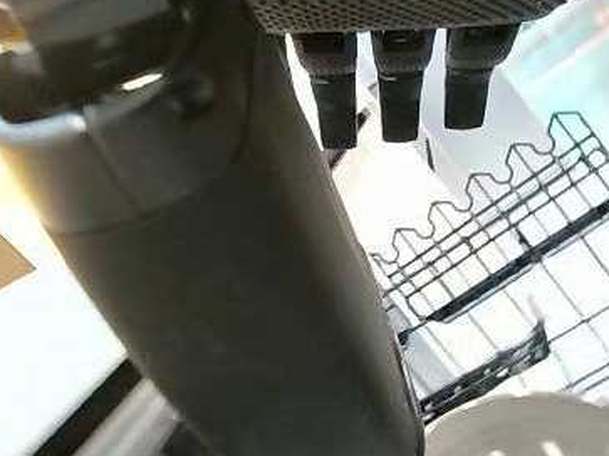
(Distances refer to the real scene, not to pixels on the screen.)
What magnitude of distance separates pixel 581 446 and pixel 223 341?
0.725 ft

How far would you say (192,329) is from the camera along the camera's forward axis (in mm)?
65

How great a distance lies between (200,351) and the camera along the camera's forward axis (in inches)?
2.63

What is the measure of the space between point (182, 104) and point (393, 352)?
0.184ft

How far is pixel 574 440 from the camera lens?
21.9cm

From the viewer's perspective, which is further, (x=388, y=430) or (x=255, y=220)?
(x=388, y=430)

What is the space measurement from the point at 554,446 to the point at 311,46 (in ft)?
0.692

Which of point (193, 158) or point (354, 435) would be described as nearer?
point (193, 158)

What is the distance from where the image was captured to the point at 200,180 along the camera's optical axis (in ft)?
0.177

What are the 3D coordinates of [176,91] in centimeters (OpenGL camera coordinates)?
(-1.2, 1.3, -5.0)

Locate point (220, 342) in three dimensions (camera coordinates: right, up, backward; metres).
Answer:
(-0.011, -0.015, -0.066)

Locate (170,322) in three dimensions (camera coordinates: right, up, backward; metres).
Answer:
(-0.016, -0.012, -0.064)

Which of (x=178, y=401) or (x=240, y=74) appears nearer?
(x=240, y=74)

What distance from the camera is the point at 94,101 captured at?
51 mm

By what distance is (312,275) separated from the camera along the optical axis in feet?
0.215

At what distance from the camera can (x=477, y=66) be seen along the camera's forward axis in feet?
0.457

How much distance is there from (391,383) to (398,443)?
0.014 metres

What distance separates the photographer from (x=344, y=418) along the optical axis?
0.263 feet

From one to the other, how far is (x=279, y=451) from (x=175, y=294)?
36 mm

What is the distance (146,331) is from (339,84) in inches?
4.20

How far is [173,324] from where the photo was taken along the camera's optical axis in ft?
0.210
